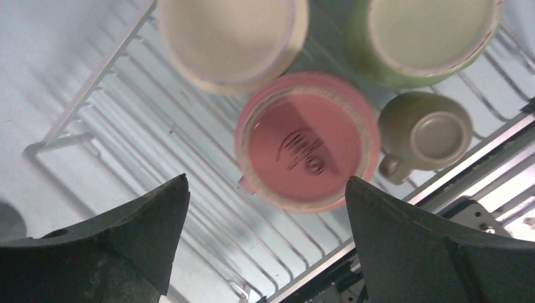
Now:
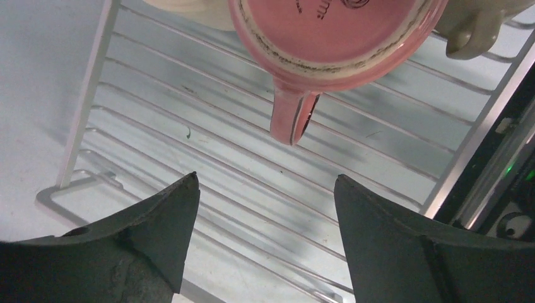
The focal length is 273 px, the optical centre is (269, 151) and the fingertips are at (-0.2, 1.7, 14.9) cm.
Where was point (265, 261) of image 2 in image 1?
[200, 248]
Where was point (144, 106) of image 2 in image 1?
[142, 98]
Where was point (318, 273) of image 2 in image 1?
[240, 267]
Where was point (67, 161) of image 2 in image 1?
[60, 128]
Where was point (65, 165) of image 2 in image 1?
[56, 130]
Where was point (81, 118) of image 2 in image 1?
[84, 96]
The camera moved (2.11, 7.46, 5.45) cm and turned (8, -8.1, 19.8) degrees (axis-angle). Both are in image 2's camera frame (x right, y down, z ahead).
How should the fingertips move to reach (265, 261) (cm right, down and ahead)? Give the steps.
Match in image 1: (200, 248)
Lens distortion: small
Without the rotation = (200, 248) rotated by (-8, 8.1, -19.8) degrees = (281, 303)
Shift in y = 303 − 261 = 42 px
Pixels from centre = 303 − 151 = 152 px
Depth = (focal length × move down − pixels from centre × move ahead) / shift = (273 × 7.46 − 152 × 5.45) / 42 = (2036.58 − 828.4) / 42 = 1208.18 / 42 = 28.8 cm
Right of the camera = (x − centre x) × depth / focal length = (265 − 269) × 28.8 / 273 = -0.4 cm
Down from the camera = (y − centre y) × depth / focal length = (261 − 151) × 28.8 / 273 = 11.6 cm
From the fingertips = (right, down, depth) − fingertips = (-0.4, 11.6, 28.8) − (-0.2, 1.7, 14.9) = (-0.2, 9.9, 13.9) cm
Would the fingertips close on that exact spot? no
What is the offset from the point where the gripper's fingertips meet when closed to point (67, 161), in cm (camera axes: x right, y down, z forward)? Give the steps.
Match in image 1: (60, 128)
Lens distortion: small
Without the rotation = (60, 128) rotated by (-8, 8.1, -19.8) degrees = (123, 226)
Shift in y = 226 − 161 = 65 px
Pixels from centre = 226 − 151 = 75 px
Depth = (focal length × move down − pixels from centre × move ahead) / shift = (273 × 7.46 − 75 × 5.45) / 65 = (2036.58 − 408.75) / 65 = 1627.83 / 65 = 25.0 cm
Right of the camera ≈ -18.7 cm
Down from the camera ≈ 1.0 cm
From the fingertips = (right, down, depth) − fingertips = (-18.7, 1.0, 25.0) − (-0.2, 1.7, 14.9) = (-18.5, -0.7, 10.1) cm
Would the fingertips close on that exact spot? no
